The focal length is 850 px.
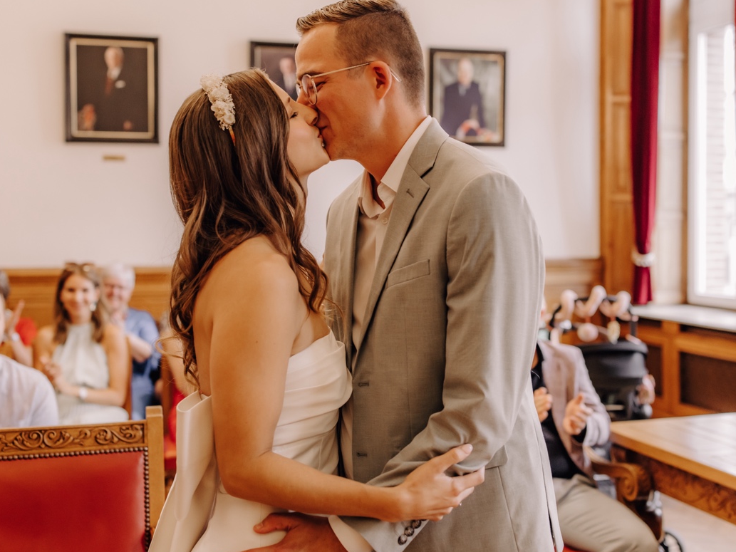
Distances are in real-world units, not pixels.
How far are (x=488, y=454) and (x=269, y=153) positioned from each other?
67 centimetres

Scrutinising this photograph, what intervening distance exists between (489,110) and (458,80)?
365mm

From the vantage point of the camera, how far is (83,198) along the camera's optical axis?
20.9 feet

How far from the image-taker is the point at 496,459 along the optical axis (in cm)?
157

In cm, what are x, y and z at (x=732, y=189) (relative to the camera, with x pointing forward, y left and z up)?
(700, -296, 70)

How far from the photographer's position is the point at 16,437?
216 centimetres

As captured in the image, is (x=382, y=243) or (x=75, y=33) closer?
(x=382, y=243)

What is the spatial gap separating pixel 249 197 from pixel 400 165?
335mm

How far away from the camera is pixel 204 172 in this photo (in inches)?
60.4

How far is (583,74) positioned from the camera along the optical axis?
24.5ft

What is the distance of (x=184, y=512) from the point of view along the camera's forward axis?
1552mm

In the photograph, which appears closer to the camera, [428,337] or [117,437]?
[428,337]

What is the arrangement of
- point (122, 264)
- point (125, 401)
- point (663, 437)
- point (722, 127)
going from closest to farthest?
point (663, 437)
point (125, 401)
point (122, 264)
point (722, 127)

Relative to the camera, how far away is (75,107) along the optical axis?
629 centimetres

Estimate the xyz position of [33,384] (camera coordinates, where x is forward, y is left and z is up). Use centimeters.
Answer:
(312, 124, -40)

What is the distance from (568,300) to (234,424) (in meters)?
3.70

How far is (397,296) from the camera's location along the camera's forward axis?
5.07ft

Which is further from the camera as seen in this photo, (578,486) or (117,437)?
(578,486)

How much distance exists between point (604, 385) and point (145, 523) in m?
3.01

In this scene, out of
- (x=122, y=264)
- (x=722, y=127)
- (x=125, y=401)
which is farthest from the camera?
(x=722, y=127)

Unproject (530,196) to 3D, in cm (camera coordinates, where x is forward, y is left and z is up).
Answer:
(735, -139, 68)

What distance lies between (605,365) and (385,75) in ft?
10.6

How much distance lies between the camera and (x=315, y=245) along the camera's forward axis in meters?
6.80
